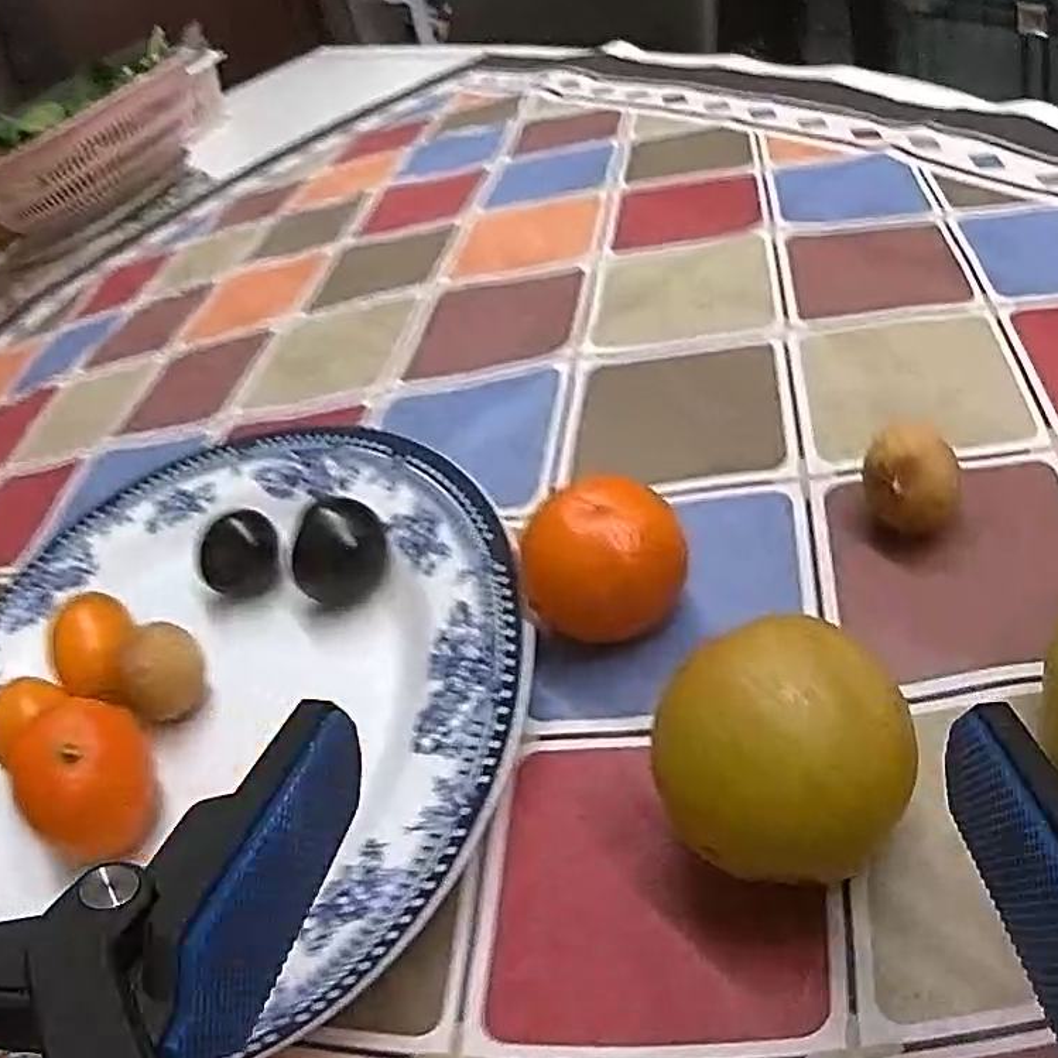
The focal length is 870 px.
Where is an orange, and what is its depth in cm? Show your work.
Pixel: (603, 544)
Edges: (604, 476), (604, 643)
Apparent span = 643 - 476 = 167 px
Real span ~ 3.9 cm
Distance from the camera = focal length * real span / apparent span = 870 * 3.9 / 167 = 20.3 cm
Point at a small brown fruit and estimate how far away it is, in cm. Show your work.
Pixel: (910, 468)
Edges: (911, 423), (911, 538)
Apparent span = 538 - 423 = 115 px
Real span ~ 2.9 cm
Distance from the camera = focal length * real span / apparent span = 870 * 2.9 / 115 = 21.9 cm
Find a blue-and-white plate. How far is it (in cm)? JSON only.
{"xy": [431, 666], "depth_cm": 20.4}
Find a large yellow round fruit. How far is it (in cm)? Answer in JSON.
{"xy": [784, 735], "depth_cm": 13.6}
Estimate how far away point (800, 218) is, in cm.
36.0
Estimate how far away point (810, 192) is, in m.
0.38
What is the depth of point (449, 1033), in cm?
14.3
